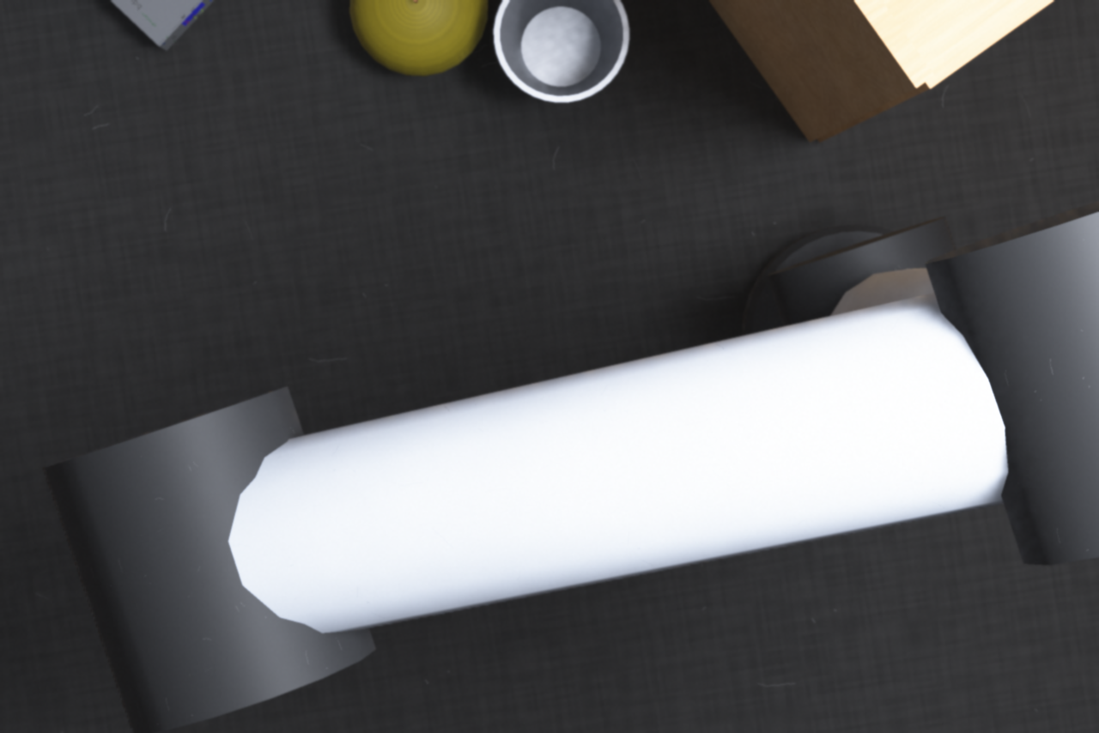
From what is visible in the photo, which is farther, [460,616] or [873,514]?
[460,616]

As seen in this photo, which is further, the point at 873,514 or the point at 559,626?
the point at 559,626

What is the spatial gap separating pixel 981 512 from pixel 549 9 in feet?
1.27

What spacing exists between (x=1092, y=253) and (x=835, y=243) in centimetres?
74.2

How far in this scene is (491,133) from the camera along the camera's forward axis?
1.69 m

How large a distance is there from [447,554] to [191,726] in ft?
2.34

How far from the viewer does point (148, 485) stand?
1053 millimetres

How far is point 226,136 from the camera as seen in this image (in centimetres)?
169.2

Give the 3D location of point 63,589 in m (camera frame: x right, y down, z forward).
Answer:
(-0.285, 0.131, 1.701)

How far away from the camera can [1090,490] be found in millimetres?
927

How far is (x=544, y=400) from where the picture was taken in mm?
1022

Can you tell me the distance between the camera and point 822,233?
1660 mm

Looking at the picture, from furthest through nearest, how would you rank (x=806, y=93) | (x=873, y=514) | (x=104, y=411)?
(x=104, y=411), (x=806, y=93), (x=873, y=514)

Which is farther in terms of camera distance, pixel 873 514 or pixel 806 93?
pixel 806 93

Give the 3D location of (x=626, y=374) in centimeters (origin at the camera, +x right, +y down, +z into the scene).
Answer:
(2.7, 0.3, 101.4)

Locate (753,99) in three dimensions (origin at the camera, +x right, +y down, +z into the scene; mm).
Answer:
(119, -156, 1691)

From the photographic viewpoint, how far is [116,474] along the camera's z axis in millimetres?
1055

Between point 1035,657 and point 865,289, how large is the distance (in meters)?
0.39

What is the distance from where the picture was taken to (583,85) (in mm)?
1649

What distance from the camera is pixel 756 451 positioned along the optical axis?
3.206 feet

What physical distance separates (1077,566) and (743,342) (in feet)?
2.45

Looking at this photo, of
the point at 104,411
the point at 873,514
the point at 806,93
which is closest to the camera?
the point at 873,514

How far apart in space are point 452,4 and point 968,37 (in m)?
0.48
